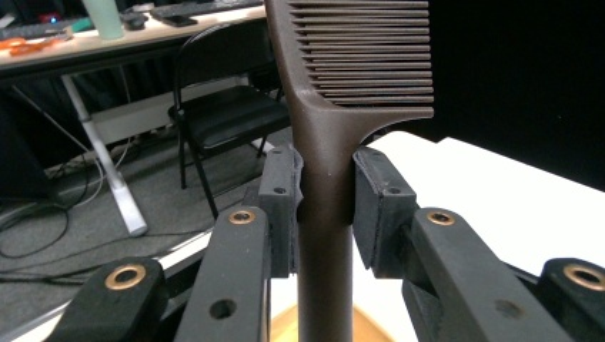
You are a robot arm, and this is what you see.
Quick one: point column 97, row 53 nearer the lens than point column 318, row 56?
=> No.
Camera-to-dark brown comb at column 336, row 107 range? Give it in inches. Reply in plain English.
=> The range from the camera to the dark brown comb at column 336, row 107 is 4.0 inches.
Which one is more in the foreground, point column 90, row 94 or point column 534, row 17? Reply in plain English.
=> Comparing point column 90, row 94 with point column 534, row 17, the nearer to the camera is point column 534, row 17.
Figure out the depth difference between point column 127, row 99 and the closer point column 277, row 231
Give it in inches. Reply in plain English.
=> Depth-wise, point column 127, row 99 exceeds point column 277, row 231 by 56.6 inches.
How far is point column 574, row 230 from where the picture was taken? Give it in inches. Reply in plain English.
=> Relative to the camera, point column 574, row 230 sits at a depth of 14.1 inches.
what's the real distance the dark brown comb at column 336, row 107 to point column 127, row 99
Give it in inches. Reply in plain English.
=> Measured in 3D, the distance from the dark brown comb at column 336, row 107 to point column 127, row 99 is 66.7 inches.
